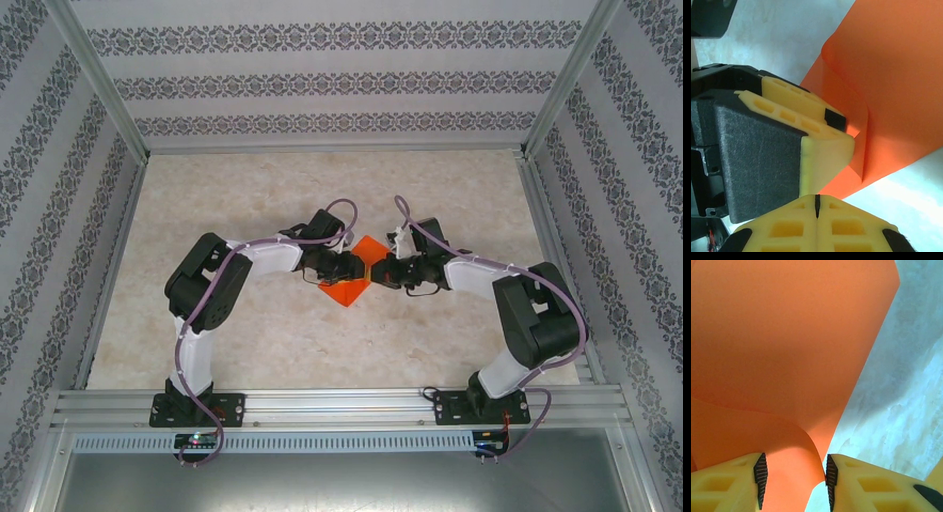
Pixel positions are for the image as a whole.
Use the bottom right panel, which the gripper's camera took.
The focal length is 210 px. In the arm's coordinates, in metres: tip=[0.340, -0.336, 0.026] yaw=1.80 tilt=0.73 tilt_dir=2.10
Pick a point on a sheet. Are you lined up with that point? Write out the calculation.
Sheet: pixel (777, 354)
Where the gripper would land if lowered vertically: (782, 453)
Offset right in the picture ≈ -0.003 m
Offset up in the picture ≈ 0.048 m
Picture right, in the arm's axes = (cos(yaw), sin(yaw)) = (cos(1.80), sin(1.80)) = (-0.227, 0.974)
Picture up, in the arm's axes = (-sin(yaw), cos(yaw)) = (-0.974, -0.227)
Move = offset right · picture right + offset up · picture up = -0.003 · (-0.227, 0.974) + 0.048 · (-0.974, -0.227) = (-0.046, -0.014) m
New position = tip + move = (0.340, -0.336) + (-0.046, -0.014) = (0.294, -0.350) m
Length of the move = √((-0.046)² + (-0.014)²) = 0.048 m
Lined up (within 0.02 m)? 0.048 ≥ 0.02, so no
